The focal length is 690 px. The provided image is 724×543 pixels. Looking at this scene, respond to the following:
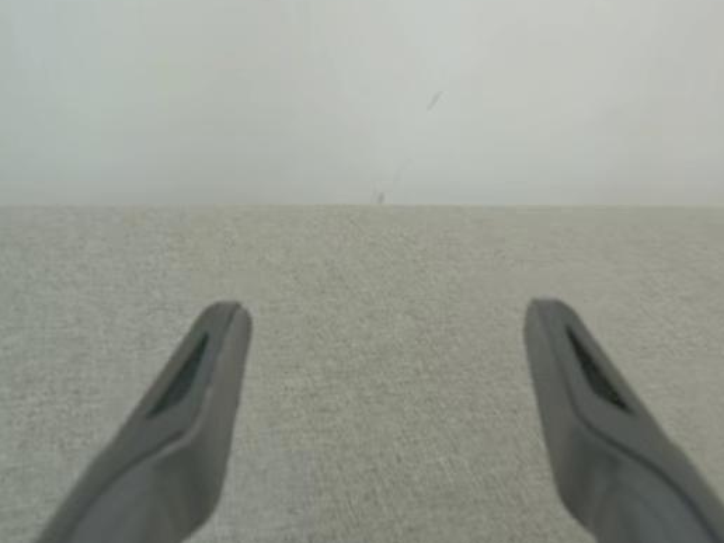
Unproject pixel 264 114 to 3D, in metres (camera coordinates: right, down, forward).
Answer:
(-0.073, -0.118, 0.514)

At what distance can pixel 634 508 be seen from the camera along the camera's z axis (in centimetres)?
7.3

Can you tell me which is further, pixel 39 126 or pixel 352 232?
pixel 39 126

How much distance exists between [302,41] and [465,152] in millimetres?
173

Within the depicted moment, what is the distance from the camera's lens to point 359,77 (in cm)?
52.3

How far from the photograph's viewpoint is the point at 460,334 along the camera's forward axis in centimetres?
25.5

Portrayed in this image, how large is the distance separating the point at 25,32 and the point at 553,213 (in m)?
0.349

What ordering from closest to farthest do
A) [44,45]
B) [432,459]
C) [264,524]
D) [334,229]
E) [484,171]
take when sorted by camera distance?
[264,524], [432,459], [334,229], [44,45], [484,171]

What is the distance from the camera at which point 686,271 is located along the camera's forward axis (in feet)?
1.111

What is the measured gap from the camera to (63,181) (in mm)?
492

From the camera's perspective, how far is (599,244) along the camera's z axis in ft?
1.156

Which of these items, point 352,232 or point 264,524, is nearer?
point 264,524

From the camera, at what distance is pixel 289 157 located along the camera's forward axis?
53.9 cm

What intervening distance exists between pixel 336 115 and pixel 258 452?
1.249 ft

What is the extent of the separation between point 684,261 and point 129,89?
1.213 ft

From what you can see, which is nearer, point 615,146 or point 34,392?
point 34,392

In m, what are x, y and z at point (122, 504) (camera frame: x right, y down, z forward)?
(-0.024, 0.024, 0.070)

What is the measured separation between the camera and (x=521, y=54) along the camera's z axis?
555mm

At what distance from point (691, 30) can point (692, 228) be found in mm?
288

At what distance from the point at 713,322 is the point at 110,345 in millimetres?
247

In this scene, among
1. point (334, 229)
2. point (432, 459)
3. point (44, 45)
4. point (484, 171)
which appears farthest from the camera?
point (484, 171)

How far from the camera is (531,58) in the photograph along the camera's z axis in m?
0.559

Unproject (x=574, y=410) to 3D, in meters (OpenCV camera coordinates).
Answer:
(0.026, 0.017, 0.083)
